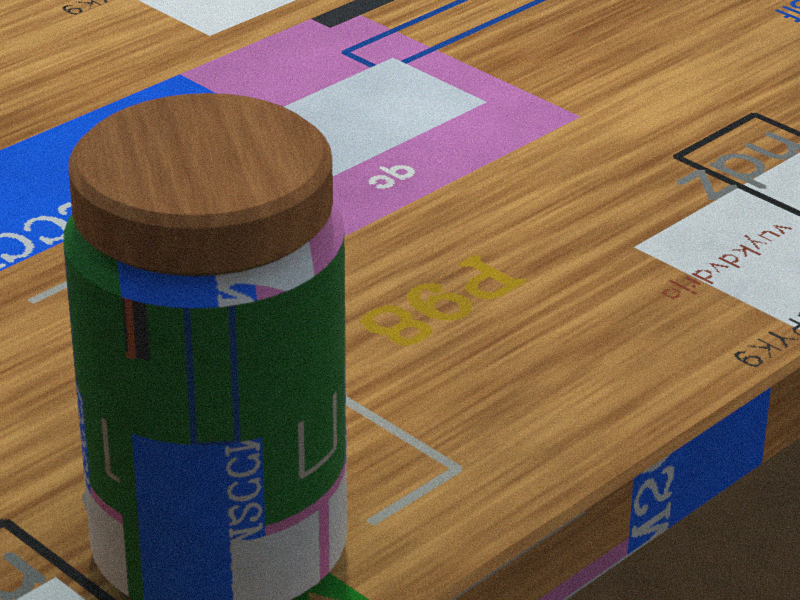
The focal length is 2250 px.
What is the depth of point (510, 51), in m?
0.764
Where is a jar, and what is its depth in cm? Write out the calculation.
Location: (209, 348)
Opposite edges: (73, 348), (345, 345)
Apparent span = sqrt((345 - 73)^2 + (348 - 345)^2) = 272 px
True span ≈ 6.0 cm
Depth = focal length * true span / apparent span = 2250 * 6.0 / 272 = 49.6 cm
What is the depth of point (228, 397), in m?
0.481
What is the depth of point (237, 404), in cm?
48.3
